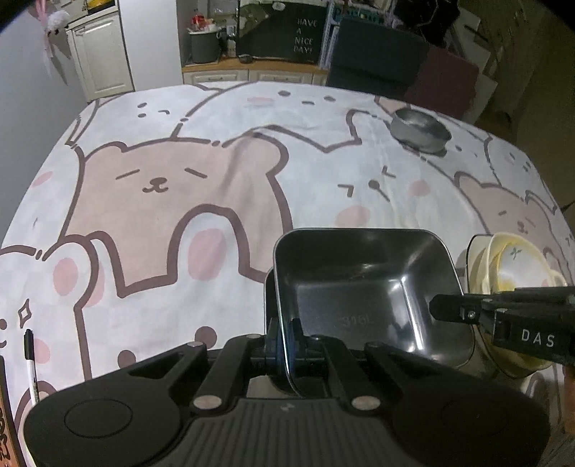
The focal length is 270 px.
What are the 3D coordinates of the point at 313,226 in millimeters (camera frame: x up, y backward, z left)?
(40, -301, -29)

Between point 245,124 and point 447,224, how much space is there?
1.114ft

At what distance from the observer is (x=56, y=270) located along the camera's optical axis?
0.237m

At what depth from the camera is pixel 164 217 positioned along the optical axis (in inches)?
11.27

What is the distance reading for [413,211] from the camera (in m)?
0.332

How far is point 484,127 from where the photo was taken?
188.8 centimetres

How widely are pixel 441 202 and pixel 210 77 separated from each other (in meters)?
1.995

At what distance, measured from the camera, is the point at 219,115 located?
0.391 metres

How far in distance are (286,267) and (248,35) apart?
2.054 metres

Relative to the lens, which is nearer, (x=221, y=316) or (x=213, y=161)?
(x=221, y=316)

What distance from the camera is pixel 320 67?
64.13 inches

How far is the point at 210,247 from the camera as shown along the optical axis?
0.275m

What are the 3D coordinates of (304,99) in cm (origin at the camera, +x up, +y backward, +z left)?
(30.5, -43.8, -3.3)

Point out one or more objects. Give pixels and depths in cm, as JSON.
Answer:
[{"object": "square steel tray", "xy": [363, 287], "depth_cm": 19.5}]

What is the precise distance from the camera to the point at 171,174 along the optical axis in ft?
1.045

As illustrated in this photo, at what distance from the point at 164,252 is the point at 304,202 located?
171 millimetres

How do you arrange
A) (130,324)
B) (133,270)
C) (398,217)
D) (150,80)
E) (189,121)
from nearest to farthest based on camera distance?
(130,324), (133,270), (398,217), (189,121), (150,80)

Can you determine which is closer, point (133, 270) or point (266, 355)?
point (266, 355)
